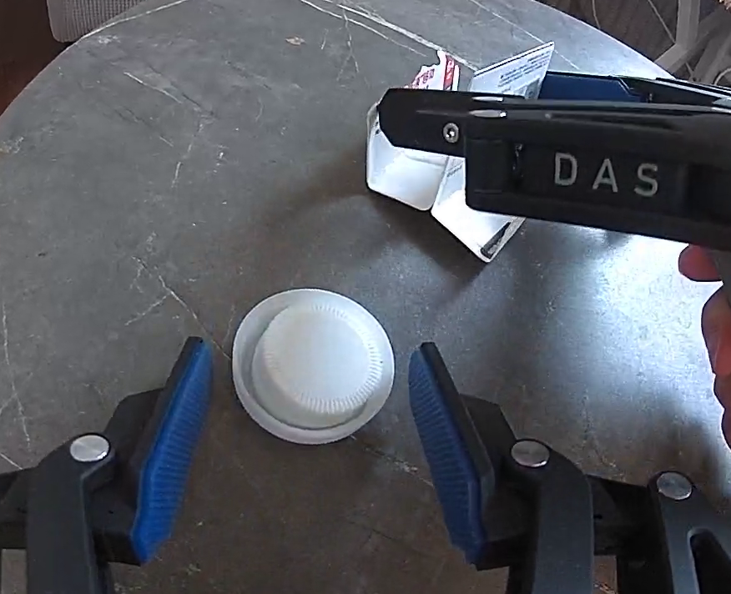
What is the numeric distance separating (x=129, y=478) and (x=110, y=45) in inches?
7.79

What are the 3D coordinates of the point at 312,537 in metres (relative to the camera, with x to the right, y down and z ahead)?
(-0.011, 0.058, 0.113)

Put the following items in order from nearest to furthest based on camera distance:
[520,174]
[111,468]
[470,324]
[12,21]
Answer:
[111,468] < [520,174] < [470,324] < [12,21]

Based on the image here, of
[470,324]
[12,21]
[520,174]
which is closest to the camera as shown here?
[520,174]

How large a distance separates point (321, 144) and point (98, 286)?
0.316ft

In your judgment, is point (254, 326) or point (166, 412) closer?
point (166, 412)

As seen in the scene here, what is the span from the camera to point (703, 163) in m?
0.073

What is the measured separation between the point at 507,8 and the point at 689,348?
0.850 ft

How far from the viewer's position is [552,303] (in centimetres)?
16.9

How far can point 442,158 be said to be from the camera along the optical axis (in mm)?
171

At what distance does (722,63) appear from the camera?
0.861 metres

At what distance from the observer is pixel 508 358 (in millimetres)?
153

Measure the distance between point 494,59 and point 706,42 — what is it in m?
1.095

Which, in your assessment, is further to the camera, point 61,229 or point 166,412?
point 61,229

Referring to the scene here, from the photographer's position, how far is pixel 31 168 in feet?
0.475

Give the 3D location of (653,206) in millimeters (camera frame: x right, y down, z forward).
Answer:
(53, -14, 82)

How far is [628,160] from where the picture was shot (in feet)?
0.270

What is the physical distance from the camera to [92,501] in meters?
0.068

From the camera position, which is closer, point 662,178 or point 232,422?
point 662,178

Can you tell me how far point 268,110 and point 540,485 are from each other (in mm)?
166

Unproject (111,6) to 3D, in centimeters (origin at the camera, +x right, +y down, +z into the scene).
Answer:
(-47.5, -54.0, 76.5)

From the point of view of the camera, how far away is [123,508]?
0.224 ft

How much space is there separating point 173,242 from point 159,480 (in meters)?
0.086
